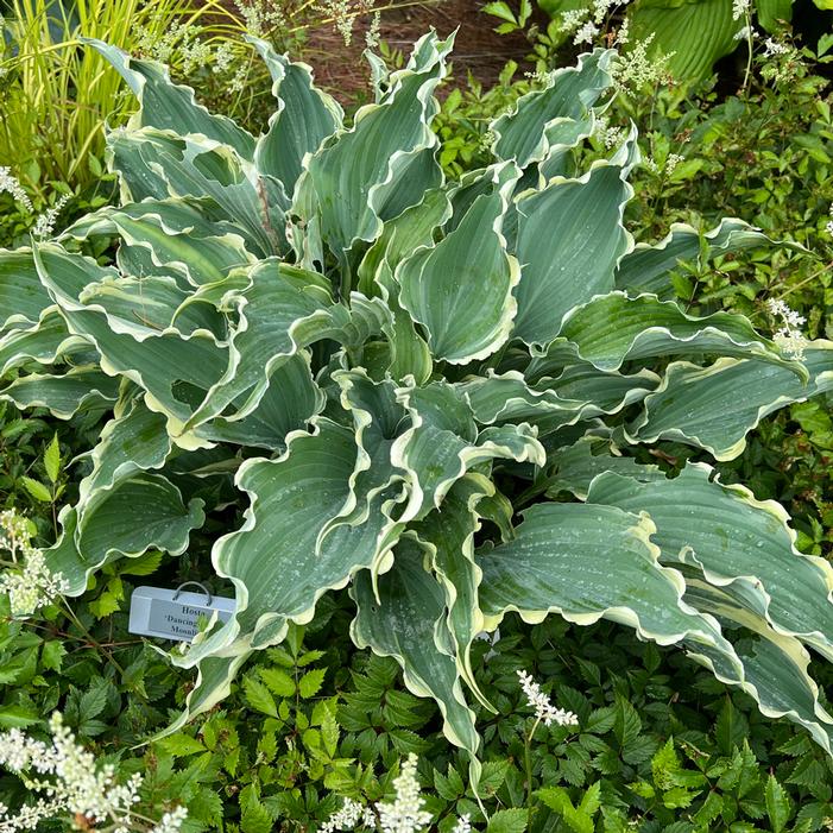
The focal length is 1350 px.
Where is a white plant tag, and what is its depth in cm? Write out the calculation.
Pixel: (175, 611)
Edge pixels: (131, 614), (234, 606)
Size in pixels = √((234 - 131)² + (614 - 606)²) = 103 px
Physical size ≈ 9.2 cm
Distance from the camera = focal length × physical size / size in pixels = 1350 × 9.2 / 103 = 120.6 cm
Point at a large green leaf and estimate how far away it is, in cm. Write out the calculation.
Pixel: (415, 636)
Edge pixels: (396, 548), (472, 759)
Size in pixels = √((472 - 396)² + (759 - 548)²) = 224 px
Physical size ≈ 19.4 cm
Distance from the camera = focal length × physical size / size in pixels = 1350 × 19.4 / 224 = 116.9 cm
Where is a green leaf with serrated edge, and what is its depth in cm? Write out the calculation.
Pixel: (296, 522)
Edge pixels: (201, 695), (353, 434)
Size in pixels = √((353 - 201)² + (695 - 434)²) = 302 px
Physical size ≈ 25.2 cm
Distance from the camera = focal length × physical size / size in pixels = 1350 × 25.2 / 302 = 112.6 cm
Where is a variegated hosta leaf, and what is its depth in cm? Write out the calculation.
Pixel: (651, 334)
Edge pixels: (532, 360), (799, 363)
Size in pixels = √((799 - 532)² + (363 - 360)²) = 267 px
Physical size ≈ 23.9 cm
Distance from the camera = focal length × physical size / size in pixels = 1350 × 23.9 / 267 = 120.8 cm
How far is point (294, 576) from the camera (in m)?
1.12
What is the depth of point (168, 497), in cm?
127.7
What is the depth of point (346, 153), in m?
1.31
